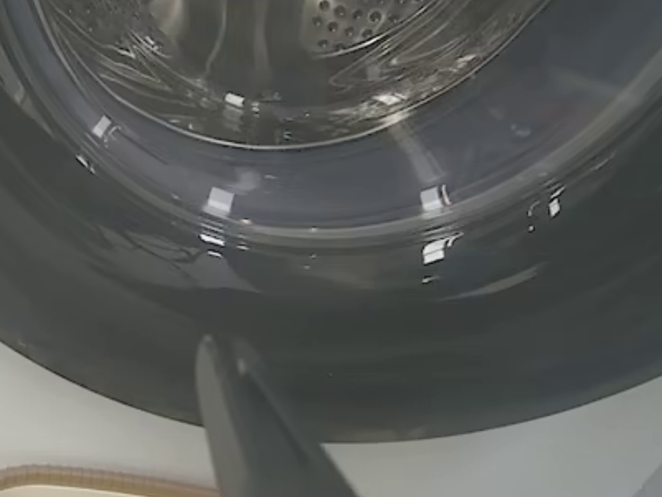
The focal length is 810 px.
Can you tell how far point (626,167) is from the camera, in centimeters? 40.1 centimetres
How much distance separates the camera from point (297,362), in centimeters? 41.9 centimetres
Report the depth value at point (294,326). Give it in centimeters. 41.4 centimetres
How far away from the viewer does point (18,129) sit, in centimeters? 35.2 centimetres
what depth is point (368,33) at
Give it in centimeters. 42.0 centimetres
